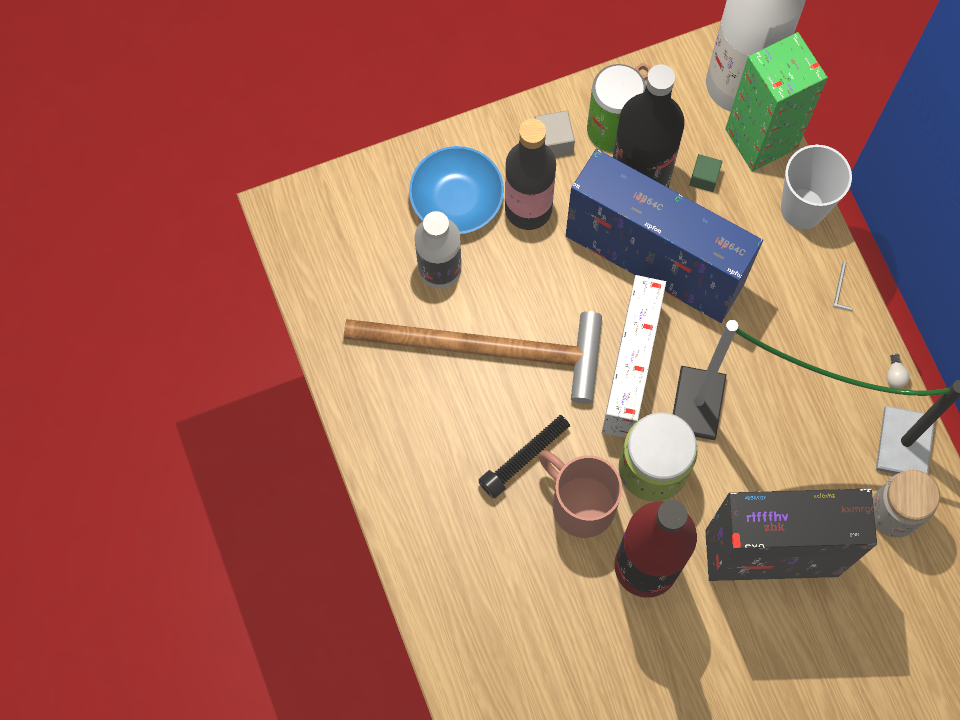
camera range to the bottle @ (530, 178):
1.95 meters.
farther from lens, point (456, 98) or the box @ (775, 101):
Point (456, 98).
deeper object, the block @ (705, 173) vs point (284, 682):
Point (284, 682).
